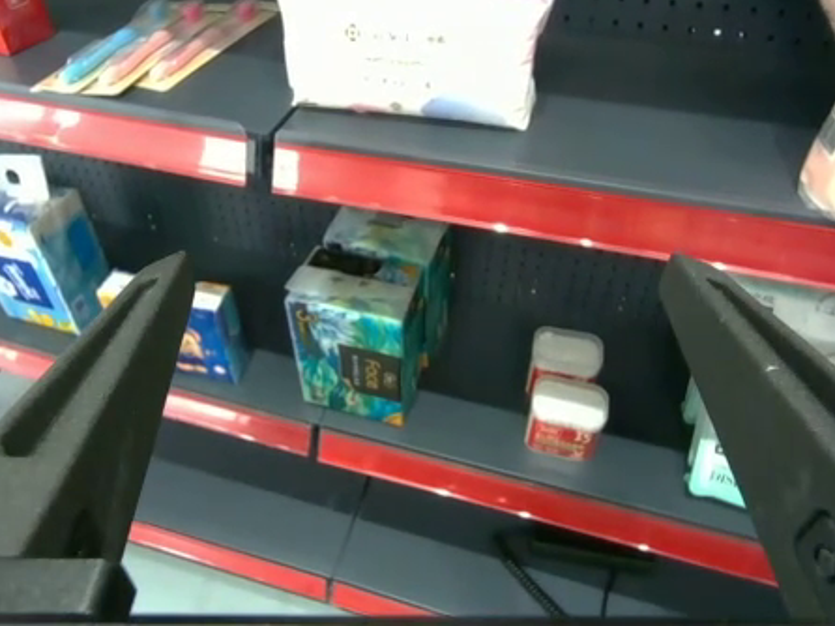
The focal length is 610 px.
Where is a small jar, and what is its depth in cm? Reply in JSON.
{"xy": [570, 403], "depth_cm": 67.5}
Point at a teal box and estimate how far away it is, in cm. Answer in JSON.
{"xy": [30, 240], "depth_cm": 71.7}
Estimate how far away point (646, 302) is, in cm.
78.9
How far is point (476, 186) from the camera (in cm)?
44.1
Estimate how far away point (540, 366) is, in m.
0.727
